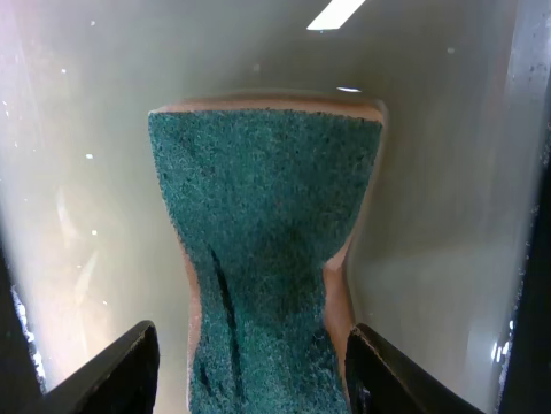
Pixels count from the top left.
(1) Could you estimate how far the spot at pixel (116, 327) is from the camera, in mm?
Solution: 133 millimetres.
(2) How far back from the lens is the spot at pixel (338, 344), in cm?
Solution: 10.1 centimetres.
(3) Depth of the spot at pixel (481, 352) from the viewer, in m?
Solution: 0.123 metres.
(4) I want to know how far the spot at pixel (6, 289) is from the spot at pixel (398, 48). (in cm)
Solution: 15.0 centimetres.
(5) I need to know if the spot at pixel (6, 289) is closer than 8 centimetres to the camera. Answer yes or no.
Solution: No.
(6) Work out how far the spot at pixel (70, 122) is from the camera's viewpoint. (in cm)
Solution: 11.0 centimetres.
